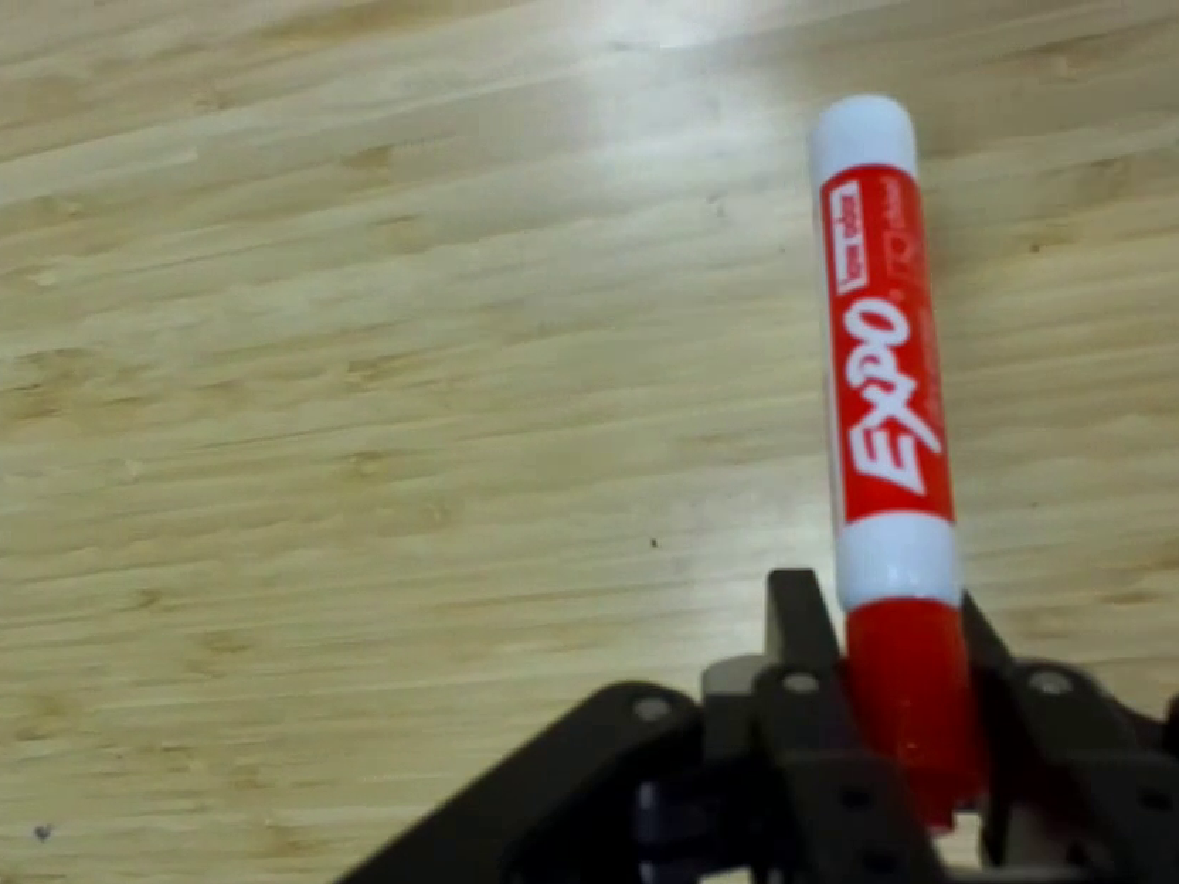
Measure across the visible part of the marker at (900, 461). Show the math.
Real size ~ 1.7 cm
Endpoints: (830, 469), (947, 456)
Apparent size = sqrt((947 - 830)**2 + (469 - 456)**2) = 118 px
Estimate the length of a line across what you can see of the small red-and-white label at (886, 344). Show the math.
Real size ~ 1.6 cm
Endpoints: (831, 349), (935, 341)
Apparent size = sqrt((935 - 831)**2 + (349 - 341)**2) = 104 px
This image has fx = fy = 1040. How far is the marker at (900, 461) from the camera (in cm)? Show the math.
Distance = focal length * real size / apparent size = 1040 * 1.7 / 118 = 15.0 cm
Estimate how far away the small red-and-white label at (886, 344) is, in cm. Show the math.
Distance = focal length * real size / apparent size = 1040 * 1.6 / 104 = 16.0 cm
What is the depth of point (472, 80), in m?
0.234
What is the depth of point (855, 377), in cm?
16.1
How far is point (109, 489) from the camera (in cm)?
29.8
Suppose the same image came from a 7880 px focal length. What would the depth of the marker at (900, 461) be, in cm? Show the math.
Distance = focal length * real size / apparent size = 7880 * 1.7 / 118 = 113.5 cm
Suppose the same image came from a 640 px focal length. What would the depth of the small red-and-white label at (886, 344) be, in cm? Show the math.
Distance = focal length * real size / apparent size = 640 * 1.6 / 104 = 9.8 cm
